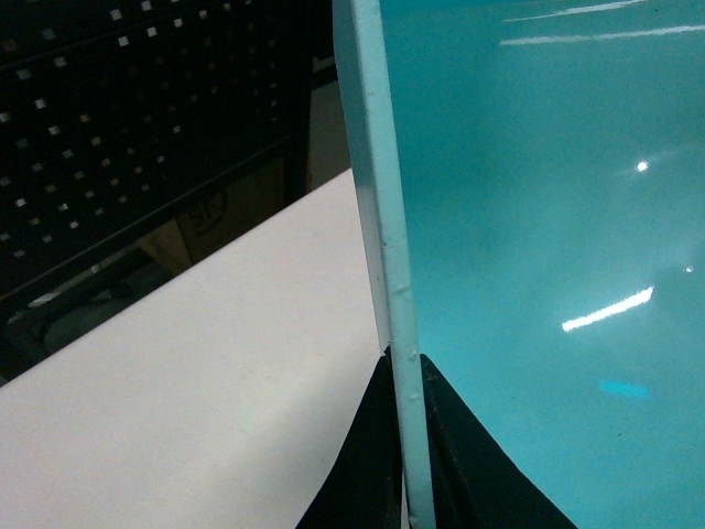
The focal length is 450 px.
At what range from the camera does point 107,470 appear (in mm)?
314

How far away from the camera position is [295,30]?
2.240ft

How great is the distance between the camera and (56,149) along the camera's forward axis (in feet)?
1.74

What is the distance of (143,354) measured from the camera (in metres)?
0.36

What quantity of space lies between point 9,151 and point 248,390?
41.0cm

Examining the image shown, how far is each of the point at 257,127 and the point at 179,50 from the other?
0.20 meters

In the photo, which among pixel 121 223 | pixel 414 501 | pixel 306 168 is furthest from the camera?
pixel 306 168

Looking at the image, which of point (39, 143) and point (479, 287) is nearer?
point (479, 287)

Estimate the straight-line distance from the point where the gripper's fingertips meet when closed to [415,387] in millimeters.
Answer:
27

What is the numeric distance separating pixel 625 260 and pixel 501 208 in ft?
0.20

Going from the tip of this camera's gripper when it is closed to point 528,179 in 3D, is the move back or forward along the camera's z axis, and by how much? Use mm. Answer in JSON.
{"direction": "forward", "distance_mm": 75}

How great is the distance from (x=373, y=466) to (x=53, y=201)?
25.43 inches

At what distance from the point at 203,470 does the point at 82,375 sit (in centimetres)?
12.9

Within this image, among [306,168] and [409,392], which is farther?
[306,168]

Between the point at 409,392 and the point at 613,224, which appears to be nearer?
the point at 409,392

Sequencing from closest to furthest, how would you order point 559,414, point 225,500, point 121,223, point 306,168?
point 559,414, point 225,500, point 121,223, point 306,168

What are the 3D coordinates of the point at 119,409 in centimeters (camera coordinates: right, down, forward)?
(-18.5, 10.3, 33.8)

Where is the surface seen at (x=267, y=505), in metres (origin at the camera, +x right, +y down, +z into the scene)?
(-0.066, 0.159, 0.305)

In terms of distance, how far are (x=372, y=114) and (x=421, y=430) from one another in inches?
2.02

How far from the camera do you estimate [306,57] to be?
2.385ft

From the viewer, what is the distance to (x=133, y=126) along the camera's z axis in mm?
585

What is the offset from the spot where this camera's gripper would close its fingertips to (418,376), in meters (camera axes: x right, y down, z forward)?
(0.000, -0.006, -0.026)

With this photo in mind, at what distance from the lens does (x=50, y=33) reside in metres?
0.45

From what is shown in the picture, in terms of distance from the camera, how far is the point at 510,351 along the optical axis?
0.567 feet

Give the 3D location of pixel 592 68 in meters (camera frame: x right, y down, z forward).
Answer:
(0.089, -0.080, 0.172)

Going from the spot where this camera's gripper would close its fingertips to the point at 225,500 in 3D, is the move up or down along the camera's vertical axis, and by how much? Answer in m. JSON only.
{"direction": "down", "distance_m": 0.133}

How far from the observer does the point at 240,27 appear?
61.5 centimetres
